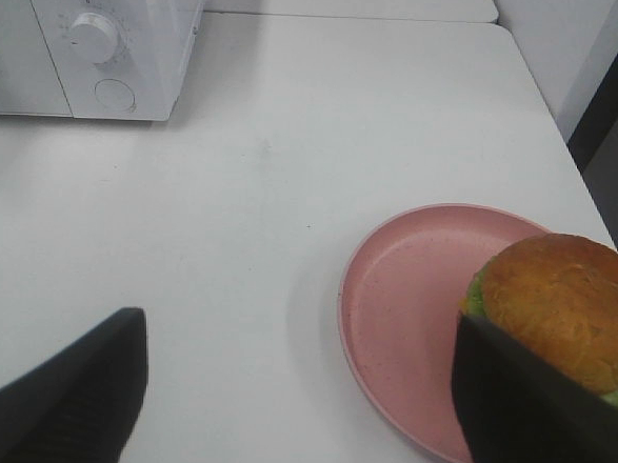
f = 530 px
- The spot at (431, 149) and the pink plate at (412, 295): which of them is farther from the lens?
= spot at (431, 149)
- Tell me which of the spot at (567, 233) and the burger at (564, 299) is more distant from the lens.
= spot at (567, 233)
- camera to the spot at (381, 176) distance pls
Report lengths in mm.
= 497
